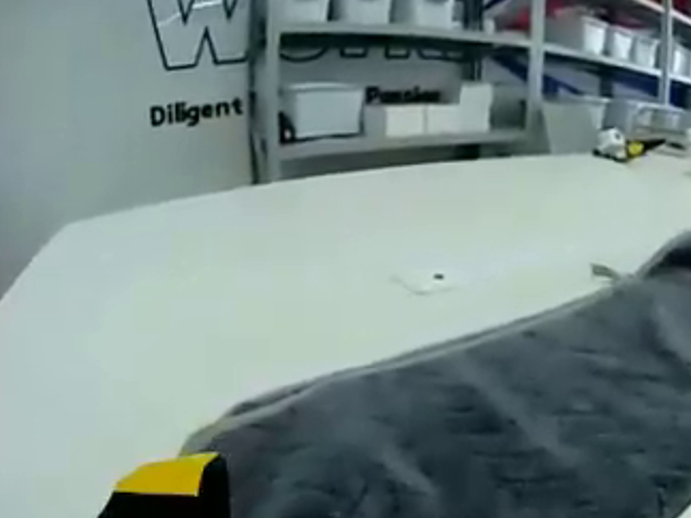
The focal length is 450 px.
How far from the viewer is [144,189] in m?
2.355

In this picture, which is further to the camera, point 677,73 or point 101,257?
point 677,73

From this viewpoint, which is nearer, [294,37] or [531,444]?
[531,444]

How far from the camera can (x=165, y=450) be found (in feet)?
0.726

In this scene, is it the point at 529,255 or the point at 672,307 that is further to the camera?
the point at 529,255

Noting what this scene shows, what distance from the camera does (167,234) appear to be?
63.6 centimetres

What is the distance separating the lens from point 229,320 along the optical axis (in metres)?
0.364

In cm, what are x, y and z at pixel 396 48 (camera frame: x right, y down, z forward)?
(25.8, -133.6, 267.0)

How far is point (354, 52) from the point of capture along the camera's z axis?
258.1 centimetres

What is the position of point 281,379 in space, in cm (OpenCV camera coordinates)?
(-4.3, 7.5, 28.0)

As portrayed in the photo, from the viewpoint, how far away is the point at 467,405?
0.214 metres

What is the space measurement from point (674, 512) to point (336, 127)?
2.337 metres

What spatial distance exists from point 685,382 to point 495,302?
6.80 inches

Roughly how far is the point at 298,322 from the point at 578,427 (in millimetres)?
224

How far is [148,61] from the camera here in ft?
7.087

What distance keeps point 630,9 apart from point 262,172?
10.614 feet

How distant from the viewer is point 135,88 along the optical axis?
2176 millimetres

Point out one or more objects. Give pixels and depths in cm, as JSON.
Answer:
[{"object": "grey plush towel", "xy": [520, 416], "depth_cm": 20.0}, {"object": "white table", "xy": [200, 298], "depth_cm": 40.9}]
